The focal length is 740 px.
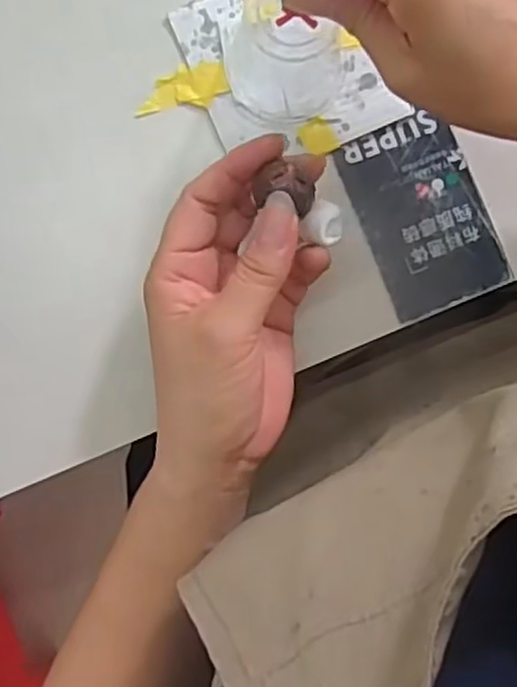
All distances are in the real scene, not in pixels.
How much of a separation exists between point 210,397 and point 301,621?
8.6 cm

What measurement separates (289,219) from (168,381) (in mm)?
81

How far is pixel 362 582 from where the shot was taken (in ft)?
0.870

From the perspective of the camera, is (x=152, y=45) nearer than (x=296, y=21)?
No

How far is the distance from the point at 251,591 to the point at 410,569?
58 millimetres

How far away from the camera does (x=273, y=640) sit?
10.32 inches

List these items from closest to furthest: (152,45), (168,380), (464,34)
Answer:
1. (464,34)
2. (168,380)
3. (152,45)

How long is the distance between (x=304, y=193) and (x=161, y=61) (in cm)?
11.8

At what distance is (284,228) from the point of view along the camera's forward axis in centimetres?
28.3

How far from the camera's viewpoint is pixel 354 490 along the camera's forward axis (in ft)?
0.957

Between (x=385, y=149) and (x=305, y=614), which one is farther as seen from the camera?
(x=385, y=149)

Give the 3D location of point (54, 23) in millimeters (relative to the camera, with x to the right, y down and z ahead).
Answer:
(-99, -157, 352)

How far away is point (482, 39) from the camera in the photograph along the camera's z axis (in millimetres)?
241

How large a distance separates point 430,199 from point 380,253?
3.6cm

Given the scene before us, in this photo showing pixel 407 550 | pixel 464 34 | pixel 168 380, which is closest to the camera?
pixel 464 34

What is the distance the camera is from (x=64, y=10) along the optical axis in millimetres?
352

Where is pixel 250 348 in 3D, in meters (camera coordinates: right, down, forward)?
(-0.003, 0.001, 0.287)

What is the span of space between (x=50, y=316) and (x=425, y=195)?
0.622ft

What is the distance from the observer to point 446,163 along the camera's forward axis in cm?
34.9

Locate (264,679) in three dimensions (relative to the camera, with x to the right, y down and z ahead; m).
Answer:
(0.002, 0.111, 0.254)

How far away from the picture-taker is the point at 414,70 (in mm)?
260

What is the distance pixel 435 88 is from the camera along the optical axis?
258 millimetres

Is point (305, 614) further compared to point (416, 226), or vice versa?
point (416, 226)
